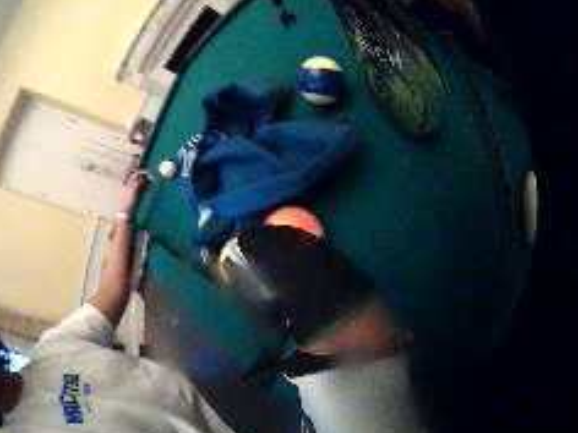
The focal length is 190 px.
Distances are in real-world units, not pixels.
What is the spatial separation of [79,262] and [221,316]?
124.22 inches

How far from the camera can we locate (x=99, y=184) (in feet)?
6.27

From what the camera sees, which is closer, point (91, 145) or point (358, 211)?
point (358, 211)

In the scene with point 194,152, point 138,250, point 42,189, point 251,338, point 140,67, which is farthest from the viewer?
point 140,67

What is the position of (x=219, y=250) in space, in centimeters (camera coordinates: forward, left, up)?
(26.4, 9.8, -5.2)

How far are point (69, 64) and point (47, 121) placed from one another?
3.481ft

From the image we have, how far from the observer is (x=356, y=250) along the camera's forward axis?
180 mm

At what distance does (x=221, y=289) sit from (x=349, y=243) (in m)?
0.14

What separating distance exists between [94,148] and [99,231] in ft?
4.76

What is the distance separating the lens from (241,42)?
1.520 feet

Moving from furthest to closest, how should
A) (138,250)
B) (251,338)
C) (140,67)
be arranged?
(140,67)
(138,250)
(251,338)

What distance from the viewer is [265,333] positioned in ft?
0.51

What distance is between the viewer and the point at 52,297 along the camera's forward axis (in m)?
1.10

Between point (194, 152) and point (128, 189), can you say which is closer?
point (194, 152)

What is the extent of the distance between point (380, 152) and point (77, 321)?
69.4cm

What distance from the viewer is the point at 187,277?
0.784 ft

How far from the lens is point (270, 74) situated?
31.6 cm

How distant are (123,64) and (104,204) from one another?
2413 millimetres

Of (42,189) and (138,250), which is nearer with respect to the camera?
(138,250)

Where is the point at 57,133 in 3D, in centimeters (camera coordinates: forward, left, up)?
(124.3, 344.9, 130.9)

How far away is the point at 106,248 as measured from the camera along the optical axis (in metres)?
1.94

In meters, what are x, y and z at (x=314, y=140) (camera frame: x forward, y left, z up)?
(0.180, -0.028, 0.071)

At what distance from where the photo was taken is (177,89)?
0.90 m
